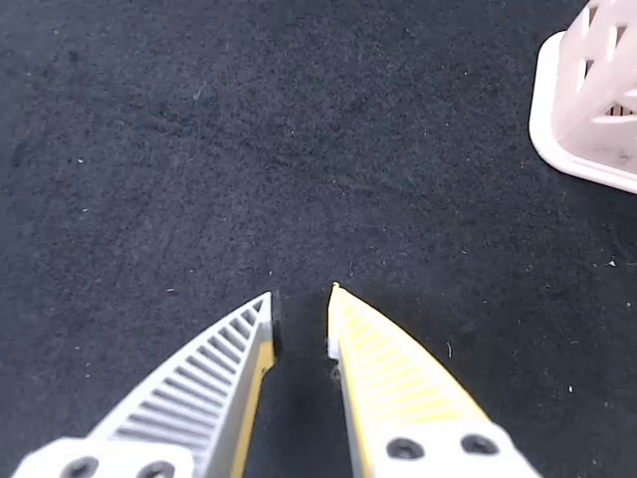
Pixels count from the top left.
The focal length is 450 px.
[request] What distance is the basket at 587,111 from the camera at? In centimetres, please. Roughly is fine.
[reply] 16 cm
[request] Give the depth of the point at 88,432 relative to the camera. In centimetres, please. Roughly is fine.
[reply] 13 cm
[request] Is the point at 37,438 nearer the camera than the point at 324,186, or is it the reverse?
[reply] the point at 37,438
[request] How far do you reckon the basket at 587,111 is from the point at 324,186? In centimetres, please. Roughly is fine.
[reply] 9 cm
